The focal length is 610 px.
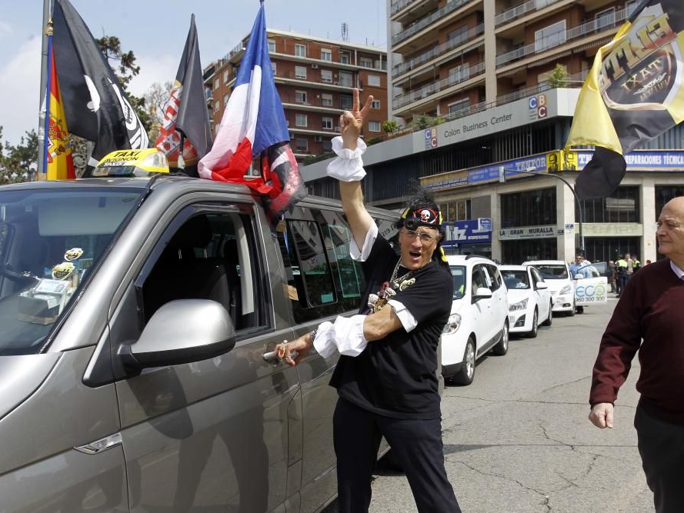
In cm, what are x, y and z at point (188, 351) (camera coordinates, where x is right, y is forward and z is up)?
(-48, 193, -30)

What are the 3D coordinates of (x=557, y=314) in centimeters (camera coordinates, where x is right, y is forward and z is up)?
(683, 1929, -185)

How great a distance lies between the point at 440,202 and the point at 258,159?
147ft

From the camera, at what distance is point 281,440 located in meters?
2.81

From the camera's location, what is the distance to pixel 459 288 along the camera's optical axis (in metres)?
9.21

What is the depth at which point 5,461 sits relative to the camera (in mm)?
1620

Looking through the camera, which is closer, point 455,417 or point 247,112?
point 247,112

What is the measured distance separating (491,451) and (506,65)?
43368mm

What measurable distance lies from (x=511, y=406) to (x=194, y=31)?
17.7ft

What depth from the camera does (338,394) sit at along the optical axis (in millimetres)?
2886

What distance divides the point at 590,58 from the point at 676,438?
4221 centimetres

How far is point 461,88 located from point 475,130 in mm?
7493

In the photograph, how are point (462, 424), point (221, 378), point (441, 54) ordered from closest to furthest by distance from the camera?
point (221, 378)
point (462, 424)
point (441, 54)

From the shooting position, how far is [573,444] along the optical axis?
18.6ft

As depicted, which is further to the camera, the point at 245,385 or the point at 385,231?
the point at 385,231

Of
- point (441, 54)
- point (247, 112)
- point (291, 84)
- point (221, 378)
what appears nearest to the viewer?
point (221, 378)

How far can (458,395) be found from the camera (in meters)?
7.99

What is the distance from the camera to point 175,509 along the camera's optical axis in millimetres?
2100

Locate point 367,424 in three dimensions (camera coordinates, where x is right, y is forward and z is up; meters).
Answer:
(0.12, 2.81, -0.77)

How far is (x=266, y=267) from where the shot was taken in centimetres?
300

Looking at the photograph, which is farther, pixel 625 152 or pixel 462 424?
pixel 462 424

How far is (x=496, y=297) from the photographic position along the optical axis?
1049 centimetres

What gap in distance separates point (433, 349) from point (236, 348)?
93 cm
